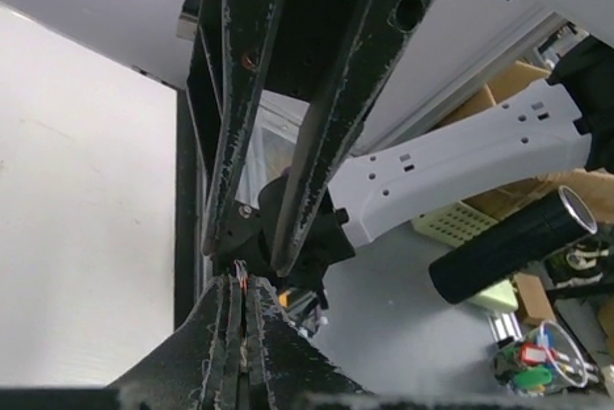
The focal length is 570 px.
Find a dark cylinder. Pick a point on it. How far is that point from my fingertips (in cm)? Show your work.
Where the fingertips would meet: pixel (243, 290), depth ~ 14.9 cm
Dark cylinder: pixel (550, 224), depth ~ 69.6 cm
Ahead = object depth - fingertip depth = 69.6 - 14.9 = 54.7 cm
Right of the fingertips ~ 37.2 cm
Down from the fingertips ~ -1.3 cm
Straight-line distance = sqrt(ahead**2 + right**2 + down**2) = sqrt(54.7**2 + 37.2**2 + (-1.3)**2) = 66.2 cm
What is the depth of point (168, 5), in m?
0.654
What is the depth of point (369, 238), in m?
0.481
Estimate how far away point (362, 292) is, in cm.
69.3
